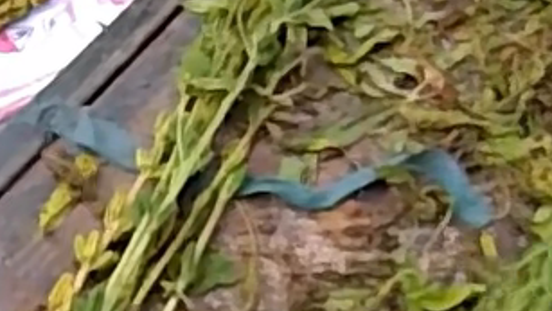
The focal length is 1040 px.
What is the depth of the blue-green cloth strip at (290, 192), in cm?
90.4
